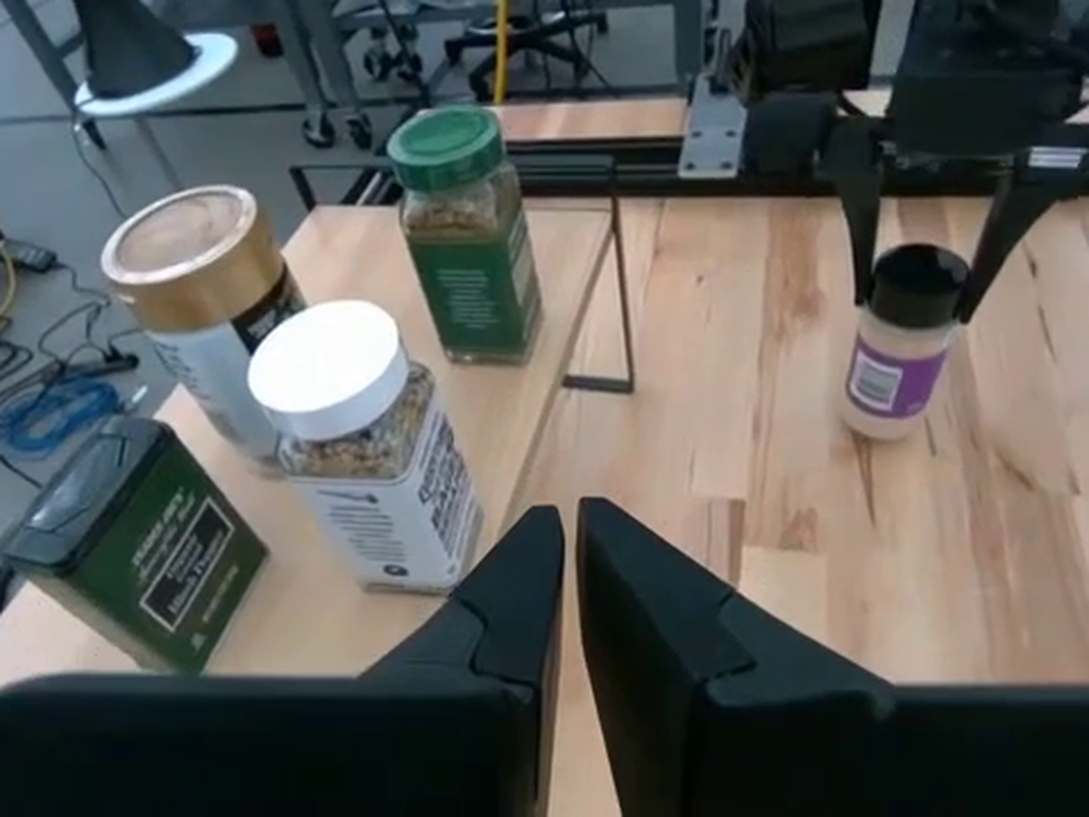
the white-lidded jar located at 373,461 est. width (mm):
53
object length the green-lidded jar located at 463,219 (mm):
110
the green-lidded jar located at 463,219 width estimate (mm):
49
